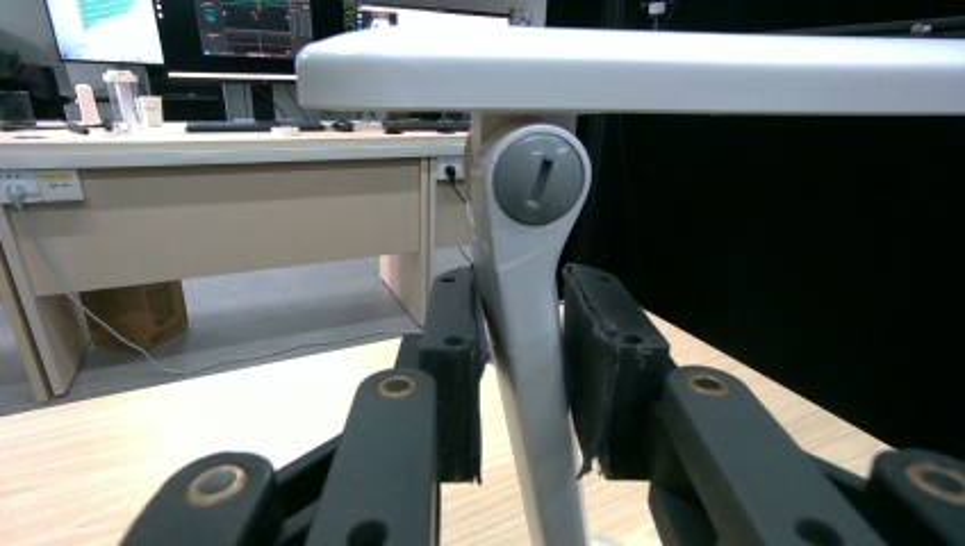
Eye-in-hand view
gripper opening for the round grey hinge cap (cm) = 1.4
